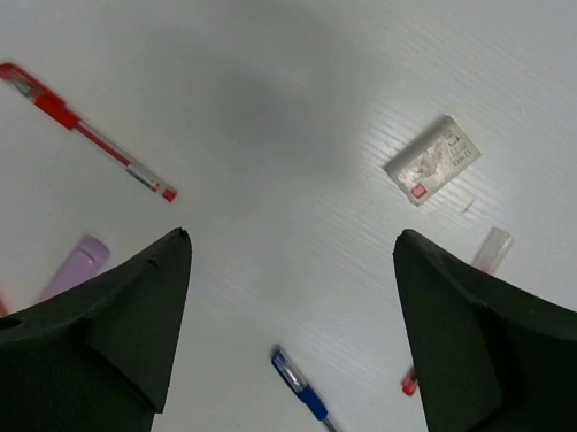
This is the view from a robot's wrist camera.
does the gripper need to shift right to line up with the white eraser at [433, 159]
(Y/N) Y
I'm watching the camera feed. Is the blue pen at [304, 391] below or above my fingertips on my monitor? Below
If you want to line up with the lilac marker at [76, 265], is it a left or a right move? Left
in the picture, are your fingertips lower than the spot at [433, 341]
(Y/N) N
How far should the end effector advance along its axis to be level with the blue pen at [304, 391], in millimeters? Roughly 17 millimeters
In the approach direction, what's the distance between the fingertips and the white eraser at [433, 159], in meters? Roughly 0.12 meters
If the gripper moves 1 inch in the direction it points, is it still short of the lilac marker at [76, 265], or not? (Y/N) Y
